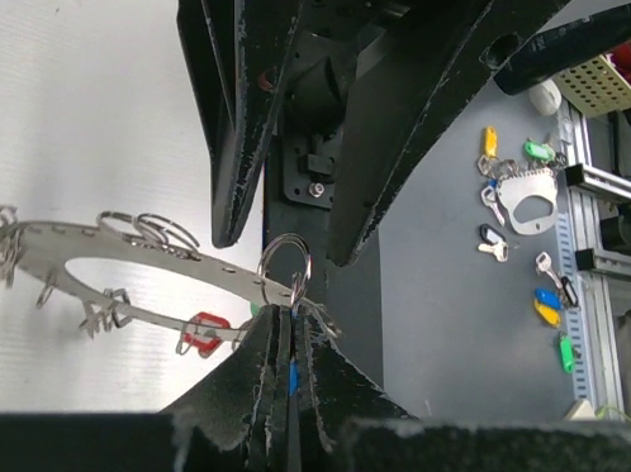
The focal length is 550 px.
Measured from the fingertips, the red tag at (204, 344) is 27.8 centimetres away.
